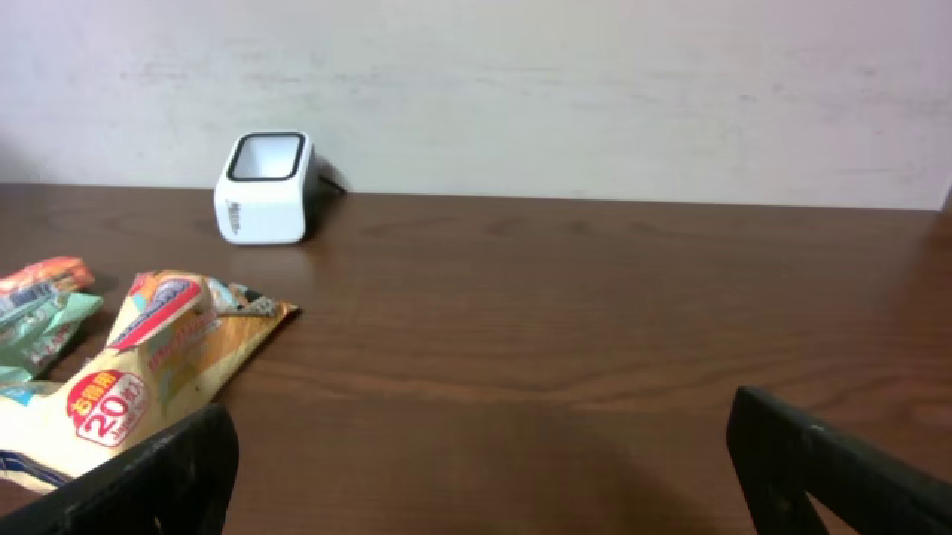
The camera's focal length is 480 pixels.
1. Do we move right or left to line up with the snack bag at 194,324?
left
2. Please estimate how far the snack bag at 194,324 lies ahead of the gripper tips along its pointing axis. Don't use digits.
nineteen centimetres
